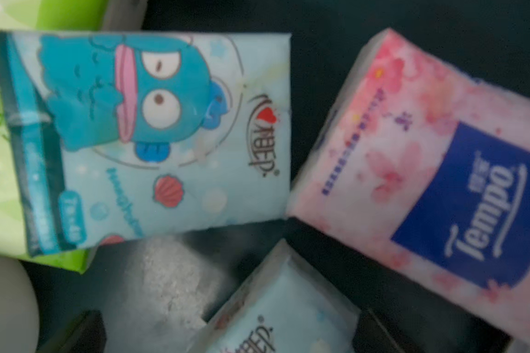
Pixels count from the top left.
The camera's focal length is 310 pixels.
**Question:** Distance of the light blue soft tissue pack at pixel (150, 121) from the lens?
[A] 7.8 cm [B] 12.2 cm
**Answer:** [A] 7.8 cm

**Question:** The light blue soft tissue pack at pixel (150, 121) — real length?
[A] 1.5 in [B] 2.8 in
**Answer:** [B] 2.8 in

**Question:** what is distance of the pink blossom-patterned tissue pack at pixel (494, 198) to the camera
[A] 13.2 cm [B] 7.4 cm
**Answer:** [B] 7.4 cm

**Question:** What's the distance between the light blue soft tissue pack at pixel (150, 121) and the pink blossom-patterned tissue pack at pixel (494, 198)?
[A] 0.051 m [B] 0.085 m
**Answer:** [B] 0.085 m

